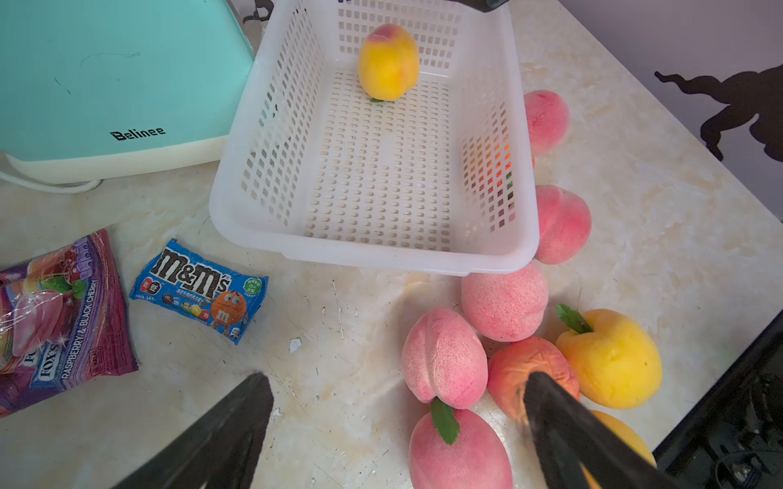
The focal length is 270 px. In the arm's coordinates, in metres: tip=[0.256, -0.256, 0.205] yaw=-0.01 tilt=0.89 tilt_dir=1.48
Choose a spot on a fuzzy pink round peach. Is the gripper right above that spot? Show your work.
Fuzzy pink round peach: pixel (444, 357)
Where the gripper would land: (373, 373)
Gap right in the picture ≈ 0.053 m
Gap up in the picture ≈ 0.013 m
Picture right, in the arm's axes = (cos(yaw), sin(yaw)) = (cos(-0.01), sin(-0.01)) = (1.000, -0.010)
Picture up, in the arm's axes = (-sin(yaw), cos(yaw)) = (0.010, 1.000)
Move = gap right × picture right + gap up × picture up = 0.053 × (1.000, -0.010) + 0.013 × (0.010, 1.000) = (0.053, 0.012) m
Goal = tip + move = (0.256, -0.256) + (0.053, 0.012) = (0.309, -0.244) m
Length of the move = √(0.053² + 0.012²) = 0.054 m
Lined up (within 0.02 m)? 0.054 ≥ 0.02, so no
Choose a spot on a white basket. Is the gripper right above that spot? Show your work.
White basket: pixel (349, 180)
Where the gripper would land: (373, 373)
Gap right in the picture ≈ -0.036 m
Gap up in the picture ≈ 0.200 m
Picture right, in the arm's axes = (cos(yaw), sin(yaw)) = (cos(-0.01), sin(-0.01)) = (1.000, -0.010)
Picture up, in the arm's axes = (-sin(yaw), cos(yaw)) = (0.010, 1.000)
Move = gap right × picture right + gap up × picture up = -0.036 × (1.000, -0.010) + 0.200 × (0.010, 1.000) = (-0.034, 0.200) m
Goal = tip + move = (0.256, -0.256) + (-0.034, 0.200) = (0.222, -0.056) m
Length of the move = √((-0.034)² + 0.200²) = 0.203 m
Lined up (within 0.02 m)? 0.203 ≥ 0.02, so no
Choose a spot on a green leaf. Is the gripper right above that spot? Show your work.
Green leaf: pixel (444, 420)
Where the gripper would land: (373, 373)
Gap right in the picture ≈ 0.051 m
Gap up in the picture ≈ -0.028 m
Picture right, in the arm's axes = (cos(yaw), sin(yaw)) = (cos(-0.01), sin(-0.01)) = (1.000, -0.010)
Picture up, in the arm's axes = (-sin(yaw), cos(yaw)) = (0.010, 1.000)
Move = gap right × picture right + gap up × picture up = 0.051 × (1.000, -0.010) + (-0.028) × (0.010, 1.000) = (0.051, -0.029) m
Goal = tip + move = (0.256, -0.256) + (0.051, -0.029) = (0.307, -0.285) m
Length of the move = √(0.051² + (-0.029)²) = 0.059 m
Lined up (within 0.02 m)? 0.059 ≥ 0.02, so no
